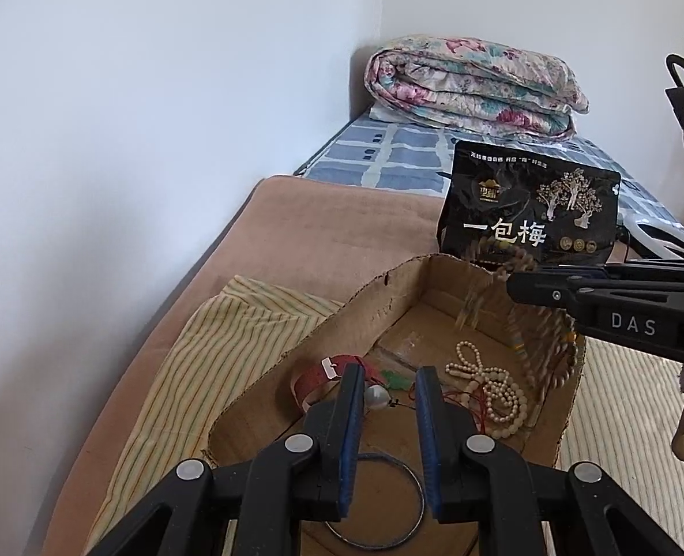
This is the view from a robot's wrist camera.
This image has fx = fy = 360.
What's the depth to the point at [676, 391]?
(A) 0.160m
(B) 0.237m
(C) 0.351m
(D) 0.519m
B

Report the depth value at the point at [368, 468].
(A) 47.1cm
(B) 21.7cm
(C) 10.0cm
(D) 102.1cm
B

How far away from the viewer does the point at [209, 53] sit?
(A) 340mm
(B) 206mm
A

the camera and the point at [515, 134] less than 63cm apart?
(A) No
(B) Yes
A

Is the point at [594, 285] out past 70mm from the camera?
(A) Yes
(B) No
A

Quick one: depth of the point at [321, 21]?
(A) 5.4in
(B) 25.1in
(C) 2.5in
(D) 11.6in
B

